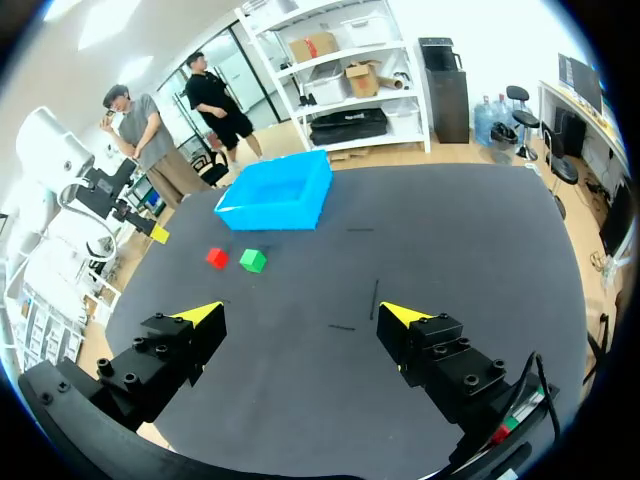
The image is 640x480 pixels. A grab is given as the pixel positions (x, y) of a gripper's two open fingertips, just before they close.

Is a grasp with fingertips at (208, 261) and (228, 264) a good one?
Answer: Yes

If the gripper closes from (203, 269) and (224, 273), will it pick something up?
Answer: No

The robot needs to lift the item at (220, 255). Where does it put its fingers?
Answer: [[213, 275], [225, 248]]

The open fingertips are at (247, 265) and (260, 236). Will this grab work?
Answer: No

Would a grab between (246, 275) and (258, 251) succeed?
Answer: Yes

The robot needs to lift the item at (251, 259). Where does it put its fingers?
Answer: [[247, 280], [263, 248]]

